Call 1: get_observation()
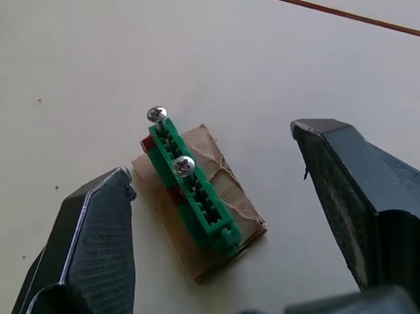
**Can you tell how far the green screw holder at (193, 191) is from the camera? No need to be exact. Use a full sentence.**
The estimated depth of the green screw holder at (193, 191) from the camera is 11 cm.

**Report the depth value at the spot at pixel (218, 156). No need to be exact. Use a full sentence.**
From the viewpoint of this photo, the spot at pixel (218, 156) is 13 cm away.

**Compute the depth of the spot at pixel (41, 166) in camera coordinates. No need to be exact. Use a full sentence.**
The z-distance from the camera to the spot at pixel (41, 166) is 16 cm.

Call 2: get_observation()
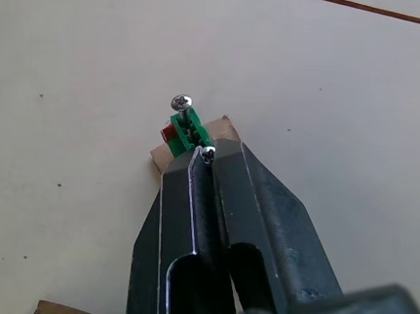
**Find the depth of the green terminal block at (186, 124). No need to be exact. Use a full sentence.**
The range from the camera to the green terminal block at (186, 124) is 11 cm.

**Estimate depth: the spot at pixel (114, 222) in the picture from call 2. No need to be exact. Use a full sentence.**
From the lens, the spot at pixel (114, 222) in the picture from call 2 is about 13 cm away.

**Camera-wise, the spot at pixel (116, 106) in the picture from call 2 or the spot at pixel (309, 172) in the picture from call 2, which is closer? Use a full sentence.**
Depth-wise, of the spot at pixel (116, 106) in the picture from call 2 and the spot at pixel (309, 172) in the picture from call 2, the nearer is the spot at pixel (309, 172) in the picture from call 2.

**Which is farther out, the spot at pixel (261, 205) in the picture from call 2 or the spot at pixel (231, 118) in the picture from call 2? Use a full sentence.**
Measured from the camera, the farther of the spot at pixel (261, 205) in the picture from call 2 and the spot at pixel (231, 118) in the picture from call 2 is the spot at pixel (231, 118) in the picture from call 2.

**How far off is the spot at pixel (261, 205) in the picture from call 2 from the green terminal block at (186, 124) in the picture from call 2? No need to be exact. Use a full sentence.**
The actual distance between the green terminal block at (186, 124) in the picture from call 2 and the spot at pixel (261, 205) in the picture from call 2 is close to 5 cm.

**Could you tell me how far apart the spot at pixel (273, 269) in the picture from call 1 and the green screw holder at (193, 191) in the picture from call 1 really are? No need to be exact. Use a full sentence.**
distance from the spot at pixel (273, 269) in the picture from call 1 to the green screw holder at (193, 191) in the picture from call 1 is roughly 3 cm

